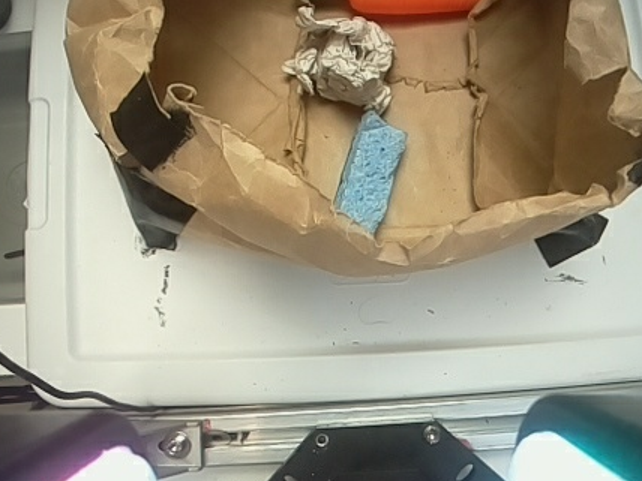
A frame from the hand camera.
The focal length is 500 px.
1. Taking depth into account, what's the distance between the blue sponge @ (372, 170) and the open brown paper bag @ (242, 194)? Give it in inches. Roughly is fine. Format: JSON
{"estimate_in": 5}
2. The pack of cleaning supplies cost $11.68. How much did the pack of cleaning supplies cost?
$11.68
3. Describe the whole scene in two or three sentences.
An open brown paper bag is held with black tape on a white surface, and inside it are a blue sponge, a crumpled piece of pale paper and part of a bright orange-red object. A metal rail and a black part run along the bottom of the view, with a dark cable at the lower left.
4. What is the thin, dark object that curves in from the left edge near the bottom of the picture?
It is a black cable.
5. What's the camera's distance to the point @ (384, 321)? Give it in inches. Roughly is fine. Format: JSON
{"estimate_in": 11}
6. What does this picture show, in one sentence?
It shows a view down into a taped-open paper bag holding a few items on a white surface.
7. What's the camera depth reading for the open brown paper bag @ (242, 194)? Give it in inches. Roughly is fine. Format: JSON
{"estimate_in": 7}
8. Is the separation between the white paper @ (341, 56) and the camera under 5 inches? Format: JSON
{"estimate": false}
